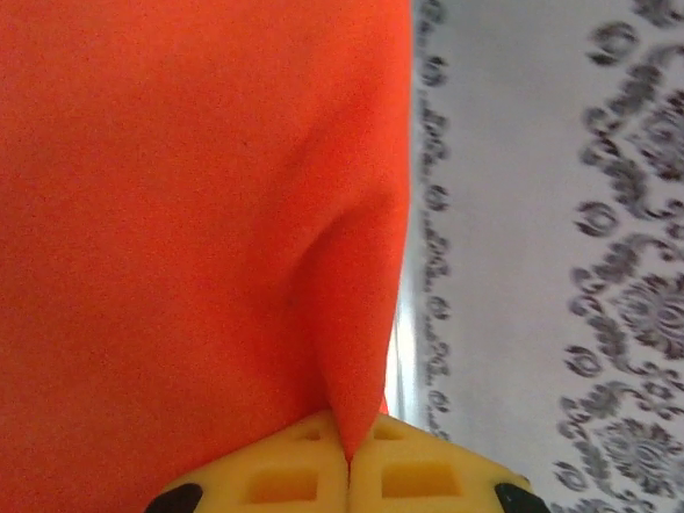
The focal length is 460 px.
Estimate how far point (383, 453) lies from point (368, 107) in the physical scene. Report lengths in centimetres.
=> ~6.6 cm
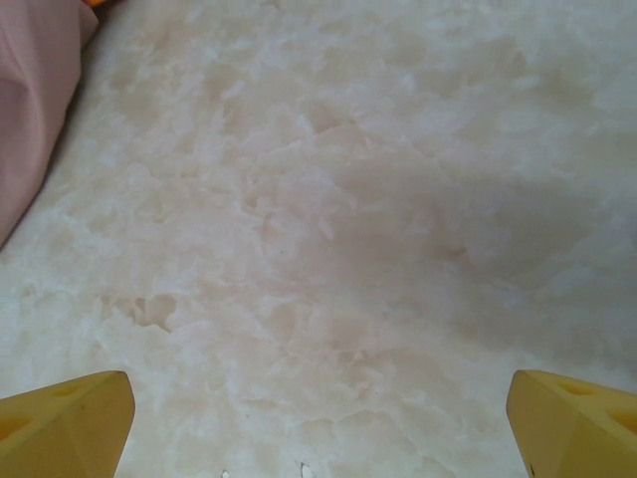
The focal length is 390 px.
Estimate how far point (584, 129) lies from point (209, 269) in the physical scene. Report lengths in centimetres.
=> ~26.5 cm
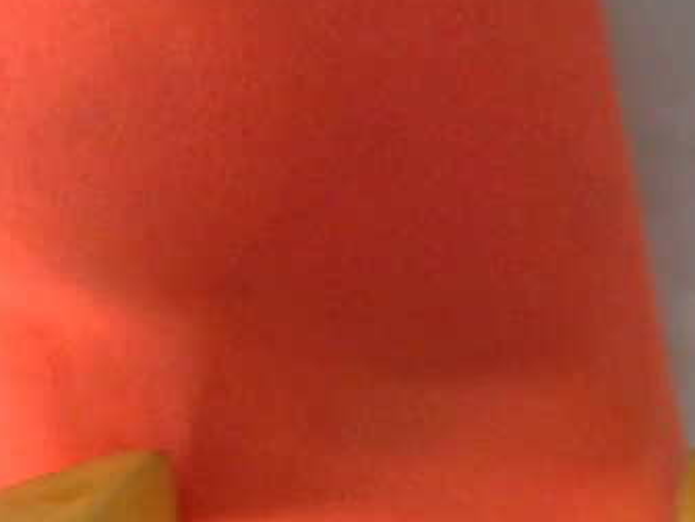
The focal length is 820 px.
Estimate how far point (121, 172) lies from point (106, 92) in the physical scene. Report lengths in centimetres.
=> ~1.1 cm
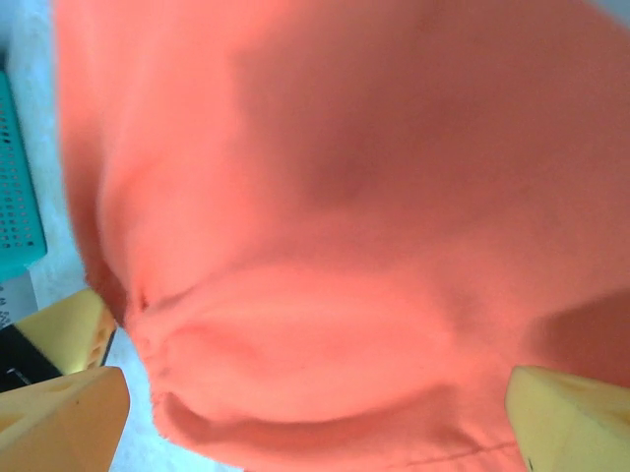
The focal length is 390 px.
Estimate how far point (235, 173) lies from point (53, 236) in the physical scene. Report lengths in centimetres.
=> ~46.9 cm
